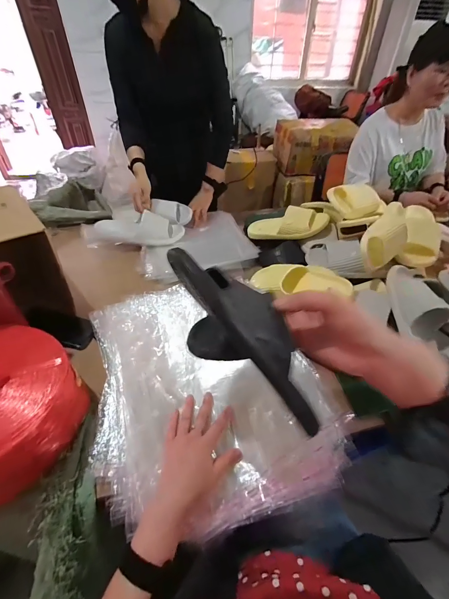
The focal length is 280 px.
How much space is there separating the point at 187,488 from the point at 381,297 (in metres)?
0.534

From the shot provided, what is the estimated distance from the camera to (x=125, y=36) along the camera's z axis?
897mm

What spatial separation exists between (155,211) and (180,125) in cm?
37.8

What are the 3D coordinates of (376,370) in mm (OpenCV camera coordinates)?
(144, 68, 262)

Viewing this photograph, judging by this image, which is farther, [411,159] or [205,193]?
[411,159]

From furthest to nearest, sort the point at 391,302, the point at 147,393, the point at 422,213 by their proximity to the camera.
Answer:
the point at 422,213
the point at 391,302
the point at 147,393

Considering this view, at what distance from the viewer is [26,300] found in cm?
63.4

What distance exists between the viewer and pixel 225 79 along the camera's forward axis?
0.982m

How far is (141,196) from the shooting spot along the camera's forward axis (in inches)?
38.14

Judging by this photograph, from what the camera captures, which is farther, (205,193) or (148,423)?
(205,193)

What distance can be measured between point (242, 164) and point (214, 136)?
1.417 m

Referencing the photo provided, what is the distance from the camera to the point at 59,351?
0.472m

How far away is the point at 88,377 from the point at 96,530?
0.891ft

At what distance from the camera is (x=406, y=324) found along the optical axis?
0.581 m

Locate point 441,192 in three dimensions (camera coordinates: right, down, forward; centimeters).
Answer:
(99.3, -48.7, 126.2)

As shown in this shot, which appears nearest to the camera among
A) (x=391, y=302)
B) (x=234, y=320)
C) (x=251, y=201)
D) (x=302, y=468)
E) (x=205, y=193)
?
(x=234, y=320)

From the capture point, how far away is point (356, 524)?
93.2 centimetres

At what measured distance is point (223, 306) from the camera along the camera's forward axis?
238 mm

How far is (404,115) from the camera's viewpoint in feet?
4.294

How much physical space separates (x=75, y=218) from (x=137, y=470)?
978 millimetres

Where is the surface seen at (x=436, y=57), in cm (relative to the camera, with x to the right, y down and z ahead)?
(91.1, -103.9, 118.8)

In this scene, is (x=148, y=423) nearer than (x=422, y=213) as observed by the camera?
Yes

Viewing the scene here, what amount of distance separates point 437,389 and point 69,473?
1.635ft
